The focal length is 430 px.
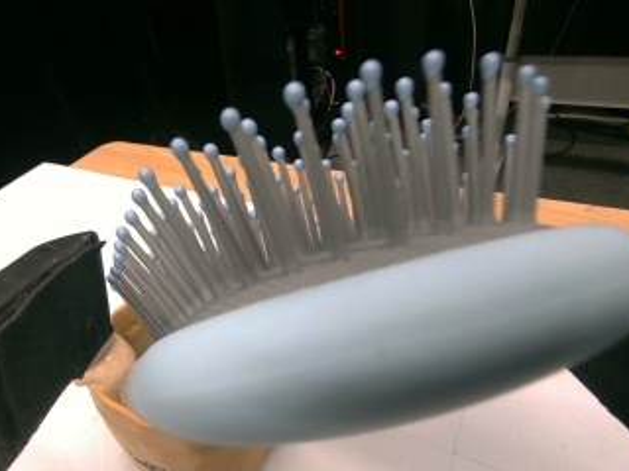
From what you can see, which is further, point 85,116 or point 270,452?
point 85,116

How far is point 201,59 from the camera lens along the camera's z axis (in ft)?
4.43

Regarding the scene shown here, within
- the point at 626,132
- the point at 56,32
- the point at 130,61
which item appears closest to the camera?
the point at 56,32

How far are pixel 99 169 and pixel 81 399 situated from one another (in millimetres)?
337

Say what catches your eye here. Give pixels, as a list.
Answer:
- blue hairbrush (396, 324)

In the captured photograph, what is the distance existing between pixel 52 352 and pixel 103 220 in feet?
1.18

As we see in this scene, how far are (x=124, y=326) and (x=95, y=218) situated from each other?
0.792ft

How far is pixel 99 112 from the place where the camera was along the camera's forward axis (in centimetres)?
131.4

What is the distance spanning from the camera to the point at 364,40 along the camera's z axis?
5.605 ft

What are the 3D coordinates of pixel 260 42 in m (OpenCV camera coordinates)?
(-0.176, -0.627, 1.368)

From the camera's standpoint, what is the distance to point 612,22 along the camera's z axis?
1.29 m

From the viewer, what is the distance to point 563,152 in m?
1.66

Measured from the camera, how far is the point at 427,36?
140.1 cm

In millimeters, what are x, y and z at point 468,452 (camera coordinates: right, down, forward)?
(71, 100, 203)

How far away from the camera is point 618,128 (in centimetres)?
172.3

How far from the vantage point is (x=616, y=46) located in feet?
4.30

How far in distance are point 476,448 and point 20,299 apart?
0.21 meters
